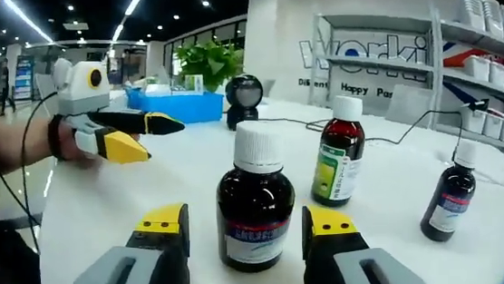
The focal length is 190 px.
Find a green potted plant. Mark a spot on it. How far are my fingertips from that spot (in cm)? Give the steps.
Where the fingertips would meet: at (267, 193), depth ≈ 12.8 cm
Green potted plant: at (210, 60), depth ≈ 75.6 cm
Forward = object depth - fingertip depth = 75.6 - 12.8 = 62.8 cm
Right of the fingertips ≈ -18.0 cm
Down from the fingertips ≈ -28.3 cm
Straight-line distance = sqrt(forward^2 + right^2 + down^2) = sqrt(62.8^2 + (-18.0)^2 + (-28.3)^2) = 71.2 cm
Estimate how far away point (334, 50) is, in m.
2.525
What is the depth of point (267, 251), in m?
0.097
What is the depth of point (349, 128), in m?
0.166
